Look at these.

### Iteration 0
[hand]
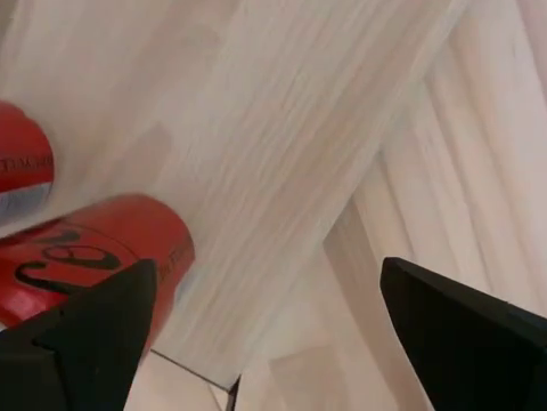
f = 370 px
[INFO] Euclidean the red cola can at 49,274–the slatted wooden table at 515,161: 247 mm
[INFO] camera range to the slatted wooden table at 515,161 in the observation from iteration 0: 230 mm
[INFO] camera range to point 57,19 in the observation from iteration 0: 180 mm

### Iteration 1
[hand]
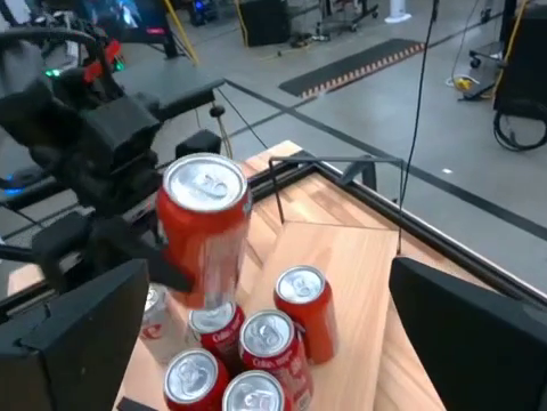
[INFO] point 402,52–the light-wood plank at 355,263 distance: 3607 mm
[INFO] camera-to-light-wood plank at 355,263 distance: 583 mm
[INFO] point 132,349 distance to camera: 92 mm

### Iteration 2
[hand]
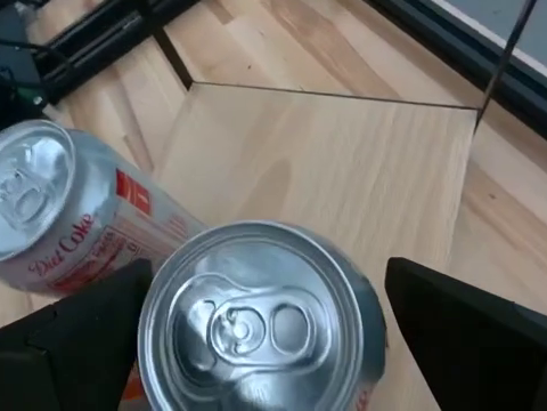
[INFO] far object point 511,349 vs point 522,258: point 522,258
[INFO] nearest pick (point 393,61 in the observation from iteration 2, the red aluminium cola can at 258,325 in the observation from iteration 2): the red aluminium cola can at 258,325 in the observation from iteration 2
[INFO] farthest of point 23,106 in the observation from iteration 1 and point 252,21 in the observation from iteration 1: point 252,21 in the observation from iteration 1
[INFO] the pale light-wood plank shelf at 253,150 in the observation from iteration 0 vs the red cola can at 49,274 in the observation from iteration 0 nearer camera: the red cola can
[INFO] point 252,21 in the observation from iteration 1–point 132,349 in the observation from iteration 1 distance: 5065 mm
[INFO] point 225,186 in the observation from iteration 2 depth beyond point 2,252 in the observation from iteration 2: 134 mm
